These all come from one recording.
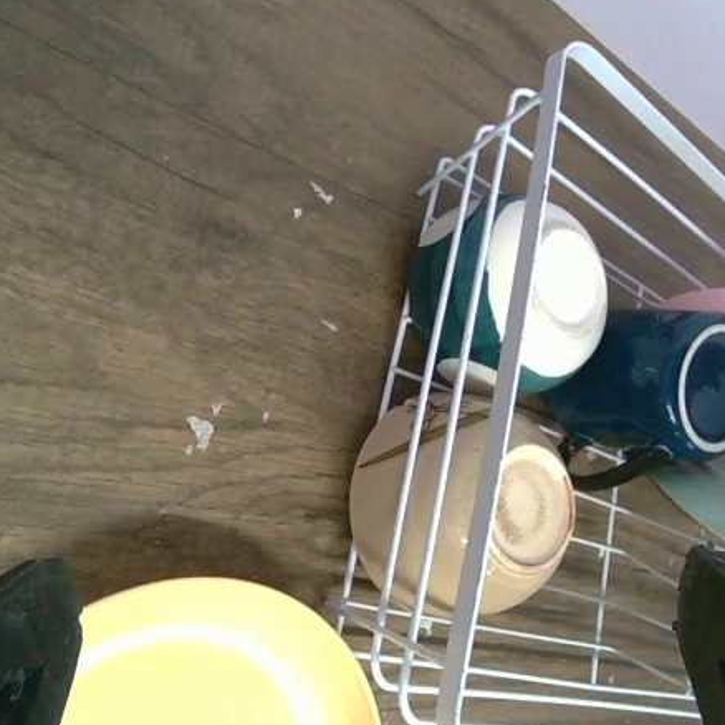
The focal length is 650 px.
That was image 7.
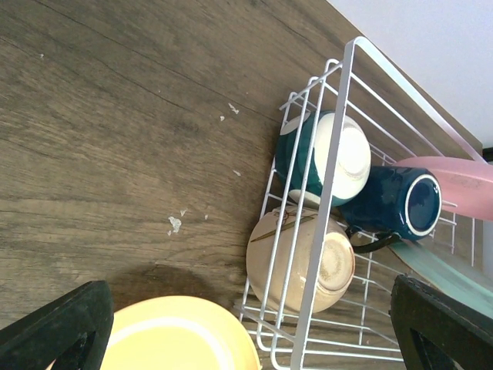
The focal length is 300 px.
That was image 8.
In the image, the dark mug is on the right.
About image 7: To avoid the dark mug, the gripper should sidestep left.
